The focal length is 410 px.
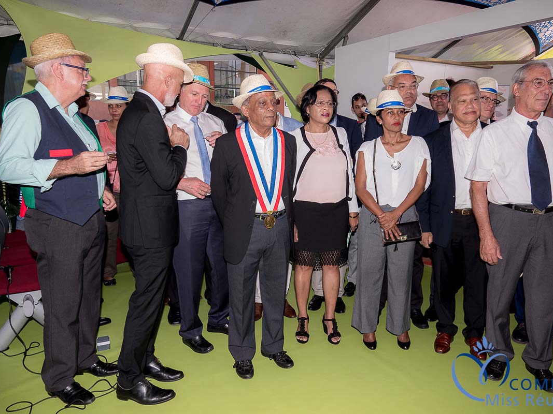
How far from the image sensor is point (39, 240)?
2234 millimetres

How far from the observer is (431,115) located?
3.70 m

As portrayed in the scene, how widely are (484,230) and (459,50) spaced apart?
852 cm

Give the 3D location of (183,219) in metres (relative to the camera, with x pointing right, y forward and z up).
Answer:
(-0.67, 2.97, -0.09)

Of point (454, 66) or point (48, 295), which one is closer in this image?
point (48, 295)

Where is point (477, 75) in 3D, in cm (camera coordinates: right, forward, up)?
(305, 611, 200)

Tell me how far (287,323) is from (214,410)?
126cm

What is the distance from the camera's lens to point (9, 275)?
286 cm

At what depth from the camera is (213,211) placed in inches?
121

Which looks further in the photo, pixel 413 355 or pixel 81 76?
pixel 413 355

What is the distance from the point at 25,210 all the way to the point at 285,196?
151 cm

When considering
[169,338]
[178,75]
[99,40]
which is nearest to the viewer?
[178,75]

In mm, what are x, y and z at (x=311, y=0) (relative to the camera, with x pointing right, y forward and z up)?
(648, 7455, 3798)

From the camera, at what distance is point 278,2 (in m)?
7.39

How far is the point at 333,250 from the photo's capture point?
3.07 metres

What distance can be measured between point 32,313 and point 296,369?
76.6 inches

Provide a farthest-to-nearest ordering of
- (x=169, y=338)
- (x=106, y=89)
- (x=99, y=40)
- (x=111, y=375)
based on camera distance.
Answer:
1. (x=106, y=89)
2. (x=99, y=40)
3. (x=169, y=338)
4. (x=111, y=375)

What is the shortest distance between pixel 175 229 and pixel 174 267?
0.74 m

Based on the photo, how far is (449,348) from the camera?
305 cm

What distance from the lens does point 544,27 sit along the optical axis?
883 centimetres

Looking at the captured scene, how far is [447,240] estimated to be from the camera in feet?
9.82

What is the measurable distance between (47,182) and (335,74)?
4.74 meters

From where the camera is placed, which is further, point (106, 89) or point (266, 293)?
point (106, 89)
